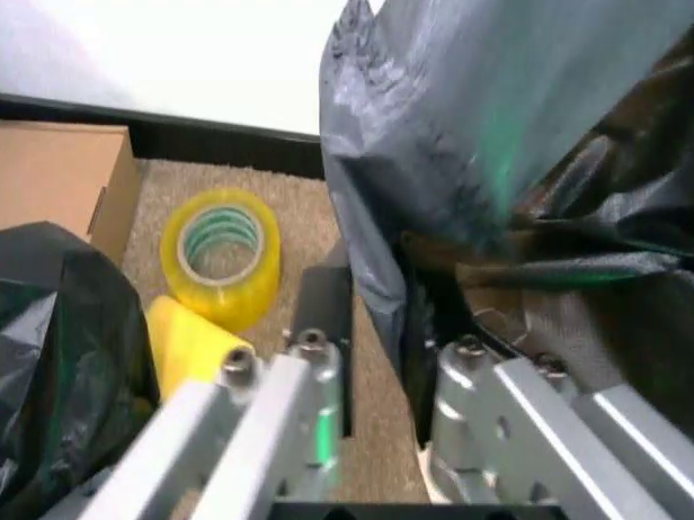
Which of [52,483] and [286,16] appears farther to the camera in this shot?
[286,16]

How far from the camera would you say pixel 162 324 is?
1.133ft

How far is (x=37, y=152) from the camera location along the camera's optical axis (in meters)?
0.389

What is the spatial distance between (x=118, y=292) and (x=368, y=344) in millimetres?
240

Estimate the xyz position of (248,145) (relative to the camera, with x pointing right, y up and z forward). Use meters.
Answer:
(-0.128, 0.111, 0.475)

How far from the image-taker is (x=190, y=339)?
1.124 feet

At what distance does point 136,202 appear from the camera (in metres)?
0.447

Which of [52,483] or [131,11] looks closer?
[52,483]

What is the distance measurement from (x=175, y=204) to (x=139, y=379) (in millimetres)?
213

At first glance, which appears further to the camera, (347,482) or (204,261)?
(204,261)

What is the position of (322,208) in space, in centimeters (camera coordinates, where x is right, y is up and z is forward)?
(-3.1, 5.0, 48.1)

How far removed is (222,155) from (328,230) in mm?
161

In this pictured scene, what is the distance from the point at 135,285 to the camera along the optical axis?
396 mm

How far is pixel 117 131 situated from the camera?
1.392 feet

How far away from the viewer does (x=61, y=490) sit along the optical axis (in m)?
0.242

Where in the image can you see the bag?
(481, 160)

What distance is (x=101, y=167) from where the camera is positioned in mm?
394

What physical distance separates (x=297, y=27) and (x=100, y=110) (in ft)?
0.869
